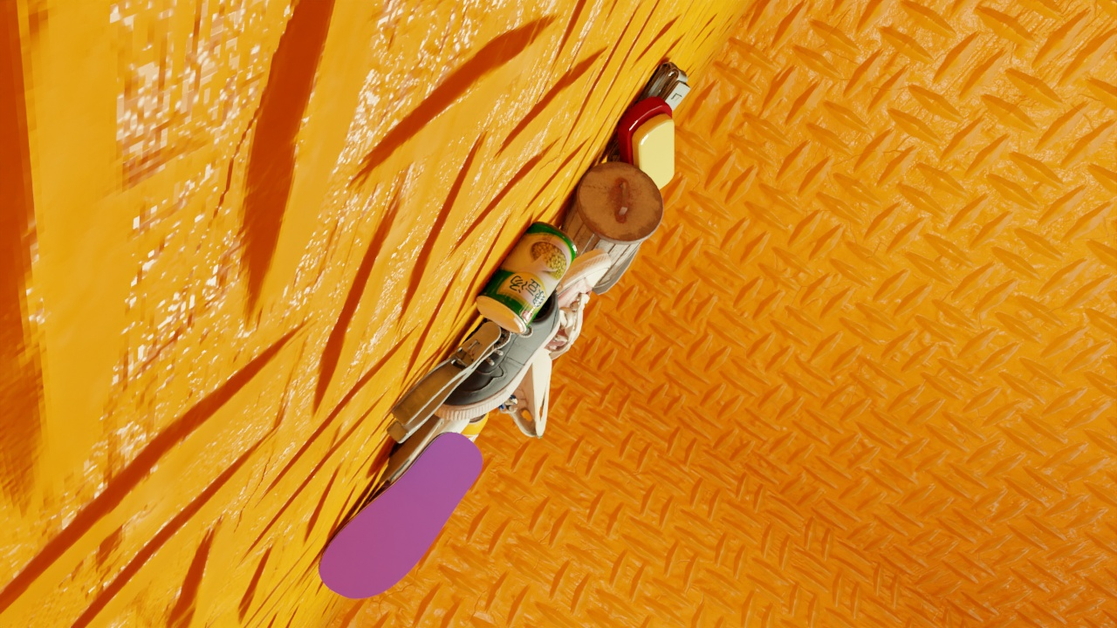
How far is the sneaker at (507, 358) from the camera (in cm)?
100.2
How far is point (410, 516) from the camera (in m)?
1.09
